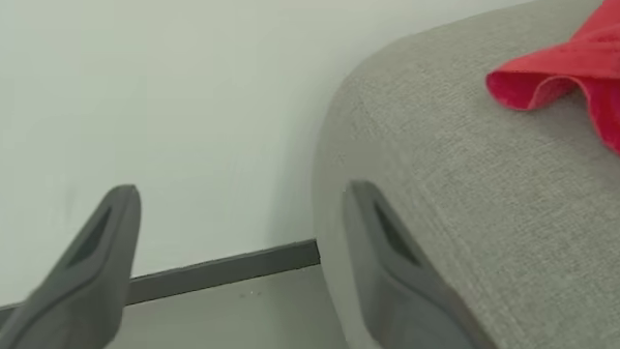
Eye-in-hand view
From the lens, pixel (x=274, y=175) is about 547 millimetres away.
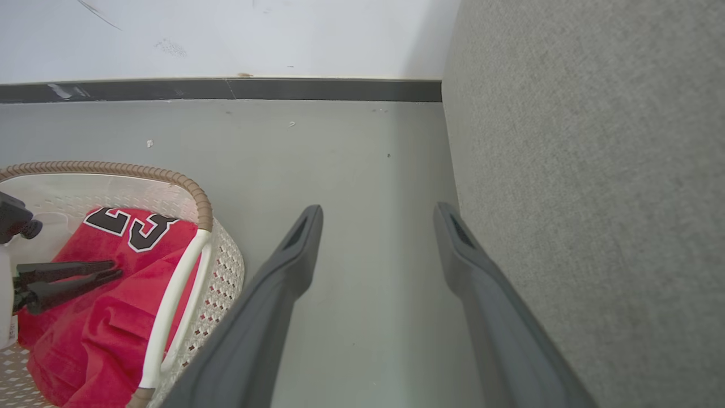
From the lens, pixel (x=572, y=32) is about 129 millimetres away.
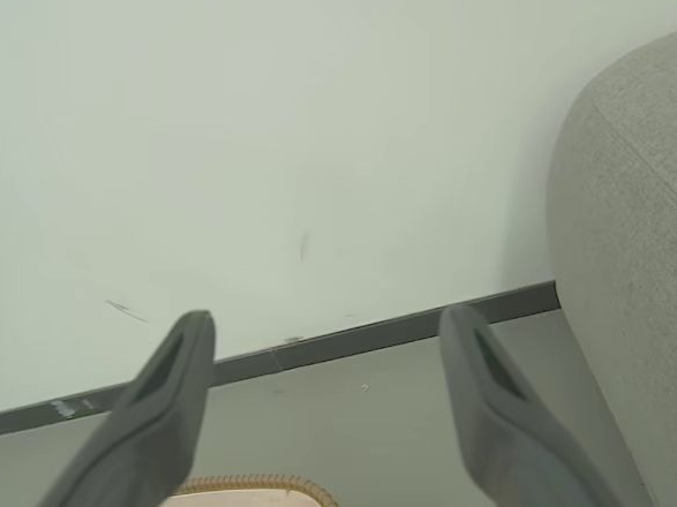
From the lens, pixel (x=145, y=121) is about 554 millimetres away.
